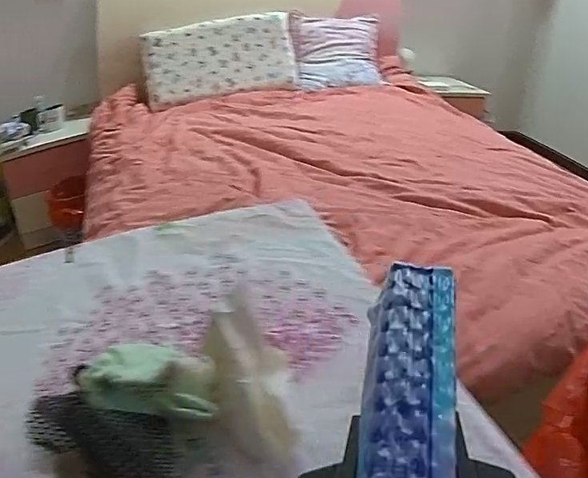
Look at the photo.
the point at [543, 456] z-depth = 27.1 cm
farther item, the point at [251, 439] vs the point at [449, 404] = the point at [251, 439]
the point at [321, 390]–the point at [251, 439] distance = 6.7 cm
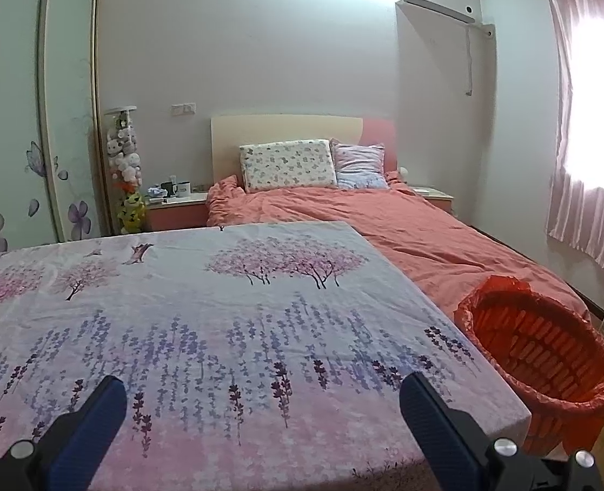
the point at [184, 200] z-depth = 211.3 cm
farther item, the point at [285, 260] vs the point at [166, 227] = the point at [166, 227]
the point at [285, 175]–the point at [166, 227] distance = 88.1 cm
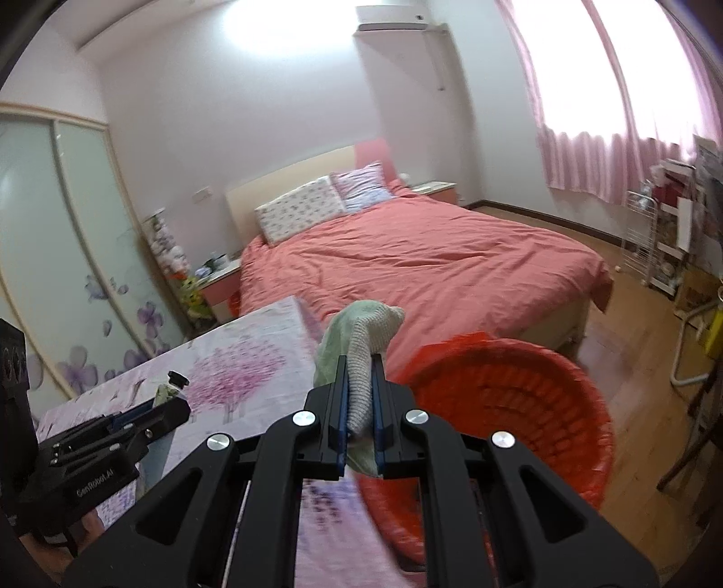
the point at [262, 199] z-depth = 209.5 cm
farther item, the point at [295, 277] vs the point at [421, 457] = the point at [295, 277]
the point at [185, 291]–the point at [323, 150] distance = 168.4 cm
